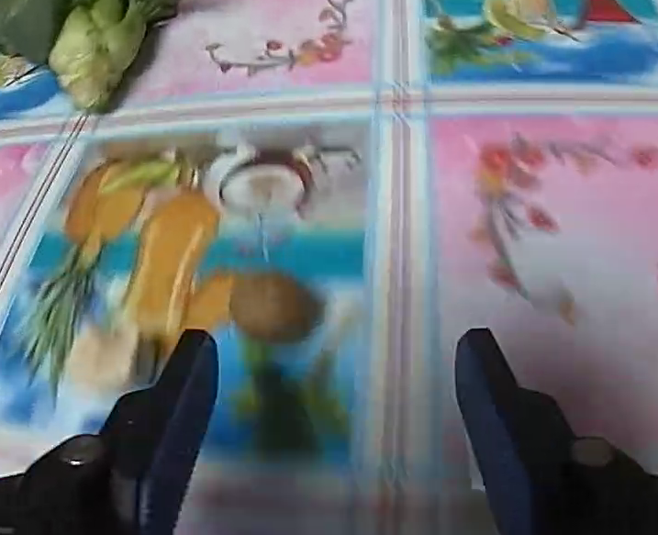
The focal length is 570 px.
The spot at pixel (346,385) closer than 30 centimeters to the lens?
yes

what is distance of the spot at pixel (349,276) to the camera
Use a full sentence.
The distance between the lens and the spot at pixel (349,276) is 17 centimeters.

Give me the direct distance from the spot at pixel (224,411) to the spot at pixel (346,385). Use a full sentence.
Between the spot at pixel (224,411) and the spot at pixel (346,385), the distance is 3 centimeters.

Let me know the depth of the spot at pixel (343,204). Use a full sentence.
The camera's distance to the spot at pixel (343,204) comes out to 19 centimeters.

